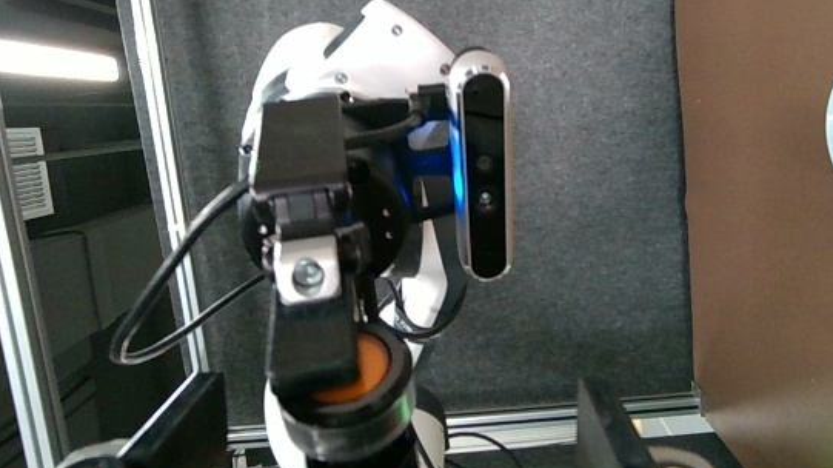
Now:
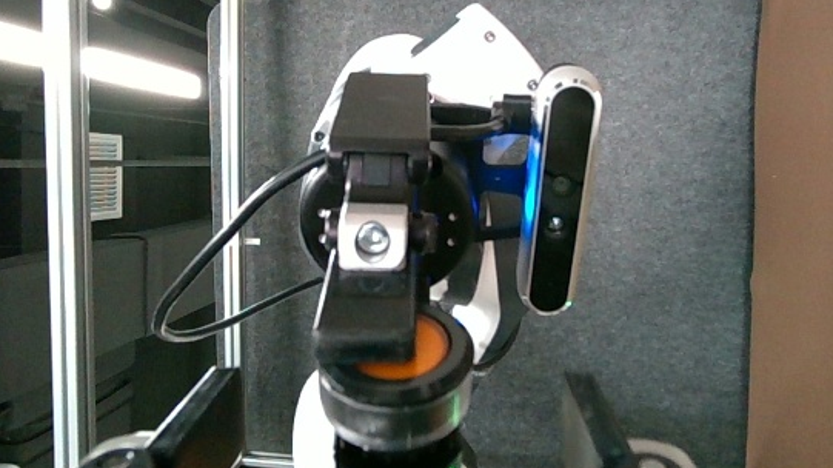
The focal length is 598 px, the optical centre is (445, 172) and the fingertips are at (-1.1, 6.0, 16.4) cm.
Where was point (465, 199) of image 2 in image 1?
[396, 194]
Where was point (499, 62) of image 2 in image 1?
[410, 53]
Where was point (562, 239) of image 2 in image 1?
[493, 211]
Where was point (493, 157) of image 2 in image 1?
[418, 143]
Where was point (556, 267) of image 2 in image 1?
[492, 237]
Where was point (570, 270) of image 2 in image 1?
[505, 238]
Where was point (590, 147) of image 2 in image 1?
[506, 124]
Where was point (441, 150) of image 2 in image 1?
[365, 154]
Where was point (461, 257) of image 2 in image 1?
[402, 243]
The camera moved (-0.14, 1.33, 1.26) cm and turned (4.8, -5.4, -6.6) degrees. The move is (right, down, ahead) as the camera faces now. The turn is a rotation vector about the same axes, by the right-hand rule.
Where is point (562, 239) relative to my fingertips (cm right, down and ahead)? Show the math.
Same point in image 1: (493, 211)
Lens distortion: small
Without the rotation = (493, 211) rotated by (-4.8, 5.4, 6.6) degrees = (543, 271)
Parallax in y = 271 - 239 = 32 px
Pixels from centre = 271 - 172 = 99 px
Depth = (focal length × move down - pixels from centre × move ahead) / parallax = (598 × 1.33 - 99 × 1.26) / 32 = (795.34 - 124.74) / 32 = 670.6 / 32 = 21.0 cm
Right of the camera = (x - centre x) × depth / focal length = (562 - 445) × 21.0 / 598 = 4.1 cm
Down from the camera = (y - centre y) × depth / focal length = (239 - 172) × 21.0 / 598 = 2.4 cm
From the fingertips = (right, down, depth) - fingertips = (4.1, 2.4, 21.0) - (-1.1, 6.0, 16.4) = (5.2, -3.6, 4.6) cm
Would closing now pinch that exact spot? no
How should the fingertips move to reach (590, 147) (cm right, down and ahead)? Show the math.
Same point in image 1: (506, 124)
Lens distortion: small
Without the rotation = (506, 124) rotated by (-4.8, 5.4, 6.6) degrees = (566, 184)
Parallax in y = 184 - 147 = 37 px
Pixels from centre = 184 - 172 = 12 px
Depth = (focal length × move down - pixels from centre × move ahead) / parallax = (598 × 1.33 - 12 × 1.26) / 37 = (795.34 - 15.12) / 37 = 780.22 / 37 = 21.1 cm
Right of the camera = (x - centre x) × depth / focal length = (590 - 445) × 21.1 / 598 = 5.1 cm
Down from the camera = (y - centre y) × depth / focal length = (147 - 172) × 21.1 / 598 = -0.9 cm
From the fingertips = (right, down, depth) - fingertips = (5.1, -0.9, 21.1) - (-1.1, 6.0, 16.4) = (6.2, -6.9, 4.7) cm
Would closing now pinch that exact spot? no
